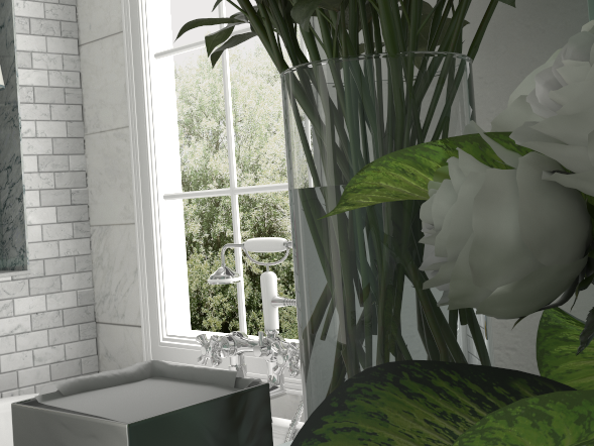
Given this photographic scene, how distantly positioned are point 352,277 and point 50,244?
3.09 meters

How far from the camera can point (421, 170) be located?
1.36 ft

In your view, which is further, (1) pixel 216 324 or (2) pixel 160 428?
(1) pixel 216 324

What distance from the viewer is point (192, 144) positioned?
449 inches

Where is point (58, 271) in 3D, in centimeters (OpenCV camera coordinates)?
(-93, 19, 350)

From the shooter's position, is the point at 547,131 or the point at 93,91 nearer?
the point at 547,131

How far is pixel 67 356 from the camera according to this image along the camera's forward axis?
3.52m

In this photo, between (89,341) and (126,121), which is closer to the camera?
(126,121)

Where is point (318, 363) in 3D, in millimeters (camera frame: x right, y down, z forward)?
(13, 89, 573)

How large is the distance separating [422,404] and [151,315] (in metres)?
3.02

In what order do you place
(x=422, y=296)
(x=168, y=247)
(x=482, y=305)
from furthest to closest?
(x=168, y=247), (x=422, y=296), (x=482, y=305)

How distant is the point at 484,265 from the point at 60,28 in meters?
3.42

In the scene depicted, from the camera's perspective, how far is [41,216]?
3.46m

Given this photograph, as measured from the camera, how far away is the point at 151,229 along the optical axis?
10.8 feet

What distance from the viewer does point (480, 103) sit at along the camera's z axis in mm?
810

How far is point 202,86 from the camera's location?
36.7ft

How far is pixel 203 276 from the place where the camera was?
11402 millimetres

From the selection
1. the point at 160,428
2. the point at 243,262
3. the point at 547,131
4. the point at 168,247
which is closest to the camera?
the point at 547,131

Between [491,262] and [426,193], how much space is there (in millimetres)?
84

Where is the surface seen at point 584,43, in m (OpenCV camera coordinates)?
(0.11, -0.07, 0.35)

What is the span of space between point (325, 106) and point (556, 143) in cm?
23

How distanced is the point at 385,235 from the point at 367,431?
0.19m

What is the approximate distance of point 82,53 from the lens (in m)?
3.57
